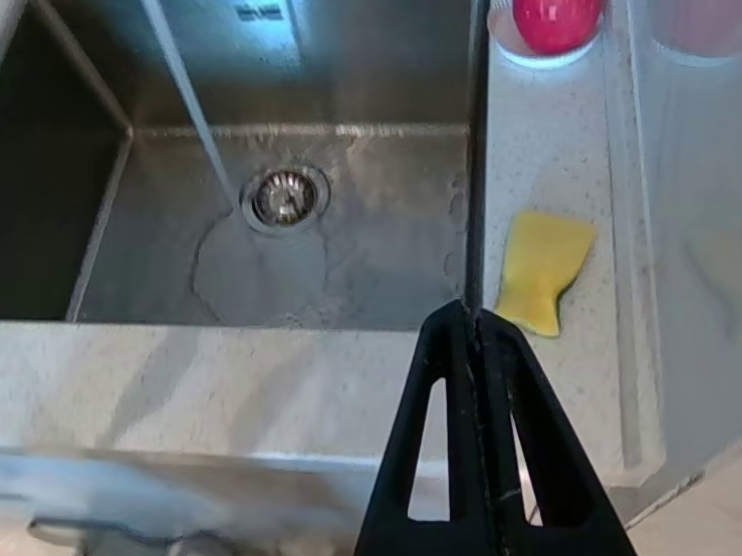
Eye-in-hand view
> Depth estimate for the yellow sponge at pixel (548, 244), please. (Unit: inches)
19.6 in
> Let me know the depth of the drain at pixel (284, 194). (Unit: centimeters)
81.5 cm
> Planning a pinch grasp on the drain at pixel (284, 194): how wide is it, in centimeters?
11.5 cm
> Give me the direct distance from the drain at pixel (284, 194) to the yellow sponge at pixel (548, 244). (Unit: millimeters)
434 mm
